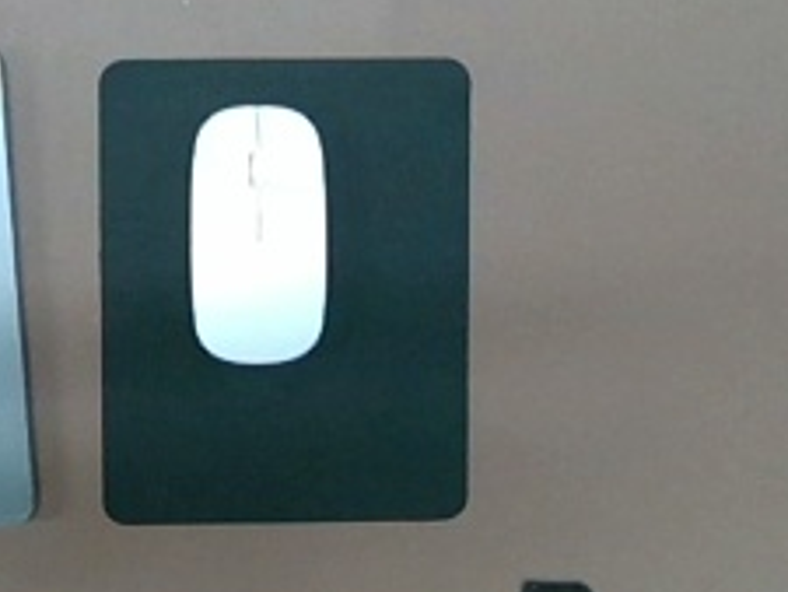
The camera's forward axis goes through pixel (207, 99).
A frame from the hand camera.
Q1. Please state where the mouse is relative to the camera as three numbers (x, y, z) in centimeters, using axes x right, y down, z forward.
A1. (2.1, 2.8, 60.0)

